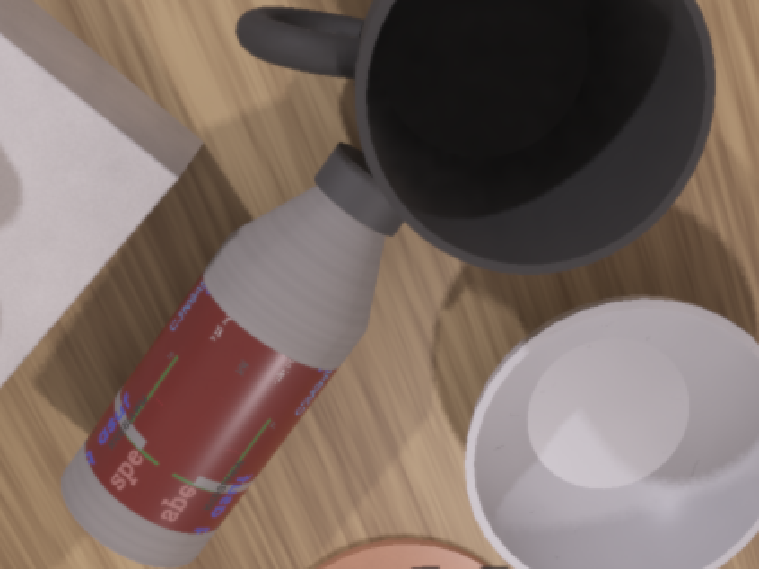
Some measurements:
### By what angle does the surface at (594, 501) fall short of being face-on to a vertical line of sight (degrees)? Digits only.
34

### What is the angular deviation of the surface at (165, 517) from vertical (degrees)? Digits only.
77

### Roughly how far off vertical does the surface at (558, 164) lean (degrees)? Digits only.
5

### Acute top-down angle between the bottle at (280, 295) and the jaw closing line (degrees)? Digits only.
53

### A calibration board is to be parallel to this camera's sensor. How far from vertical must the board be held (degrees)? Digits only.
72

